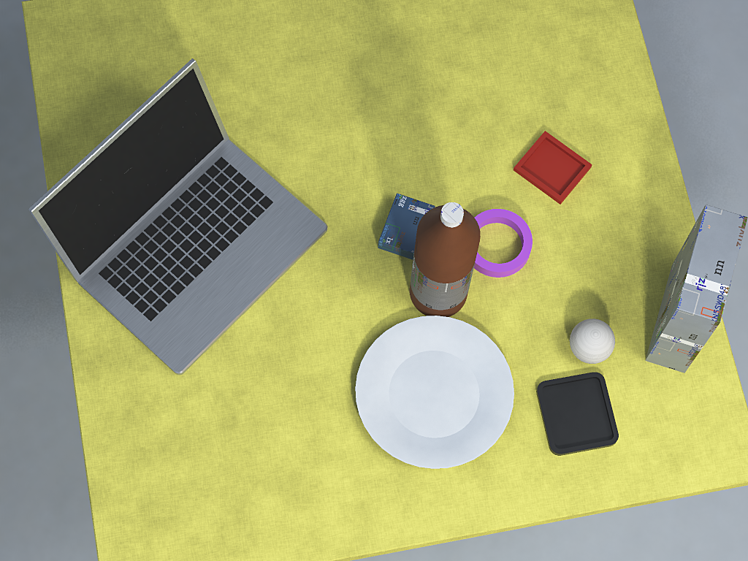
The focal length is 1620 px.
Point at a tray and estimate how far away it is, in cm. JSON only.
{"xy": [577, 413], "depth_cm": 238.2}
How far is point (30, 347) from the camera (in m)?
3.36
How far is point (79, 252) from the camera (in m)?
2.39
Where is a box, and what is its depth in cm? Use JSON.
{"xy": [402, 226], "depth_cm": 245.0}
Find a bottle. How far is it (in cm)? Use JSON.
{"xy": [443, 260], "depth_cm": 220.9}
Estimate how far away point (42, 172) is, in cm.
349.3
